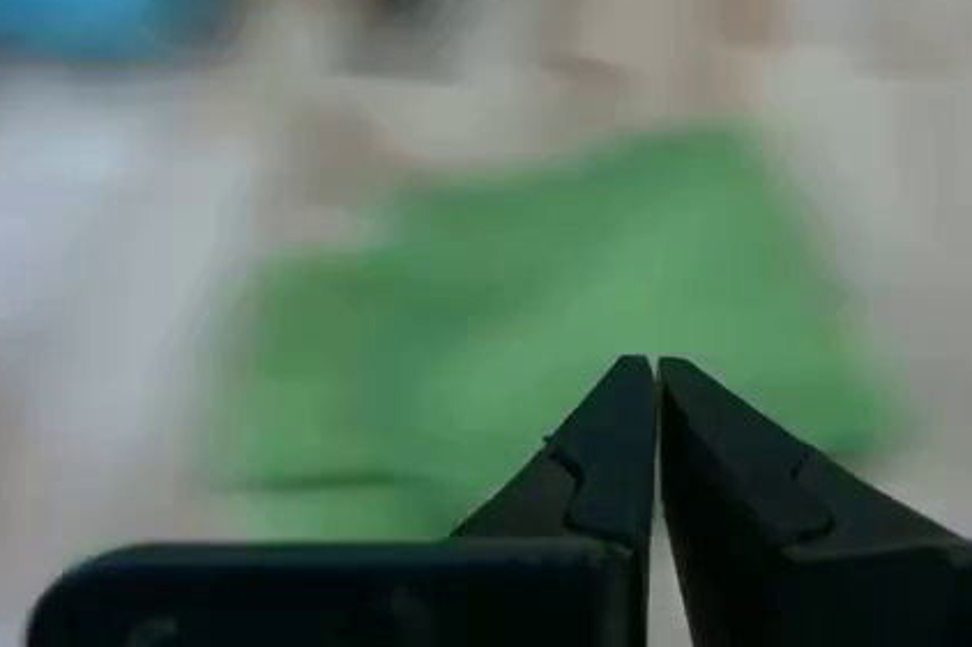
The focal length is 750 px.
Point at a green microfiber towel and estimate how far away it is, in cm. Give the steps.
Location: (431, 341)
Endpoints: (225, 399), (830, 277)
Apparent size = sqrt((830 - 225)**2 + (399 - 277)**2) = 617 px
True size ~ 18.9 cm
Distance = focal length * true size / apparent size = 750 * 18.9 / 617 = 23.0 cm
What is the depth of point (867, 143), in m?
0.244
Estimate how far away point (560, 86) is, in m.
0.286
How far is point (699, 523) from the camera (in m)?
0.078
